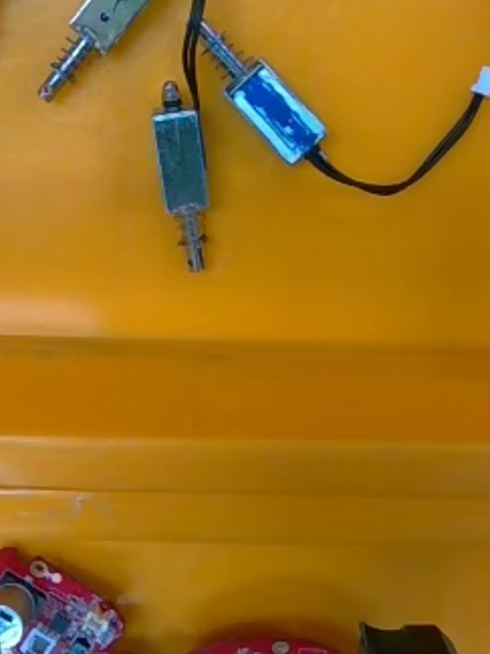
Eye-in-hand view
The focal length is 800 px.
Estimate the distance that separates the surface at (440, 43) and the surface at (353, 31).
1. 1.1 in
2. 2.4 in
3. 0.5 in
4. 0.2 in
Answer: 1. 1.1 in
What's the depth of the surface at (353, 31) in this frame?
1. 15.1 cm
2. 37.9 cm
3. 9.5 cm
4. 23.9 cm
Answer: 4. 23.9 cm
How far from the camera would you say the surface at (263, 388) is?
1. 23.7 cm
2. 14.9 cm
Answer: 1. 23.7 cm
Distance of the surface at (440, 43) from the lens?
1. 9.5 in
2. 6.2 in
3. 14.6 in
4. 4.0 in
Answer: 1. 9.5 in
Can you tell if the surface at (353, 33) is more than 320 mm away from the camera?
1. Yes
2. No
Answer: 2. No
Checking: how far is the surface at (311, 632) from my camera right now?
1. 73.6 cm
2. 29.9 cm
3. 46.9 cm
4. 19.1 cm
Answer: 2. 29.9 cm
